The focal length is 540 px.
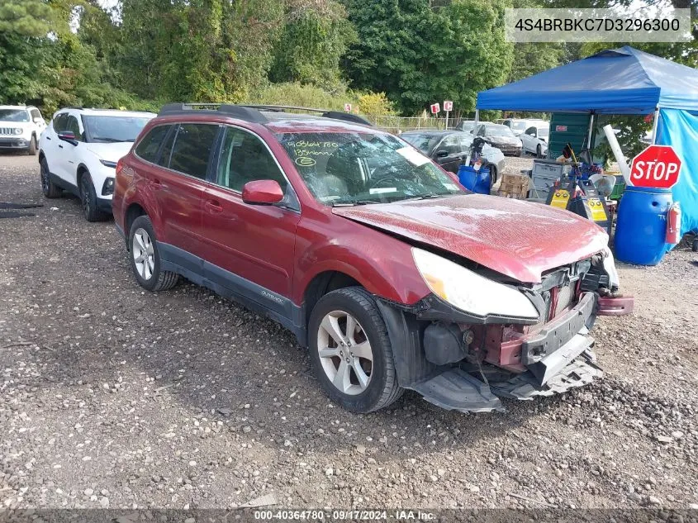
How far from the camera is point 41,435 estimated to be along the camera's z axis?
311 cm

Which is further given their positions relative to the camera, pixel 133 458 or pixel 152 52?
pixel 152 52

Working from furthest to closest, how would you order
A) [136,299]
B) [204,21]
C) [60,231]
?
1. [204,21]
2. [60,231]
3. [136,299]

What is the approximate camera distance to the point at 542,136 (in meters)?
27.1

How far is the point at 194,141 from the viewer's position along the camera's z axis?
474 cm

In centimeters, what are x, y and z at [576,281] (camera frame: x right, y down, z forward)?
(151, 13, 355)

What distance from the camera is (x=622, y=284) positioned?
6336 millimetres

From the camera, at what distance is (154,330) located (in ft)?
15.1

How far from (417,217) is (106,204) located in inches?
255

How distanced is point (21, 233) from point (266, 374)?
5869 millimetres

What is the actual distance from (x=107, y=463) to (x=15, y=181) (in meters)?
12.3

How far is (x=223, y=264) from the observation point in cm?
429

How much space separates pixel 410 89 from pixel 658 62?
102 ft

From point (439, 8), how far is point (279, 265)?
39988mm

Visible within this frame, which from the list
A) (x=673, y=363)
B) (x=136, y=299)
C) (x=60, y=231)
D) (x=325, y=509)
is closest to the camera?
(x=325, y=509)

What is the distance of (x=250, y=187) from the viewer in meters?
3.53

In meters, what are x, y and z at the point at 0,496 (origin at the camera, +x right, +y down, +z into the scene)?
(-1.70, 1.14, 2.62)

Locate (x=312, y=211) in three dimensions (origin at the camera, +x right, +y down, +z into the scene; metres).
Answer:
(-0.24, -0.32, 3.51)

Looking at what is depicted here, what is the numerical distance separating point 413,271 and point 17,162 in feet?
59.6

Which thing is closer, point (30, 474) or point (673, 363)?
point (30, 474)

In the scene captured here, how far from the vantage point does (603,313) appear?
3.77 metres

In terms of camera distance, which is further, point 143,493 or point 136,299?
point 136,299

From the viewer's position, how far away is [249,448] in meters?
3.06
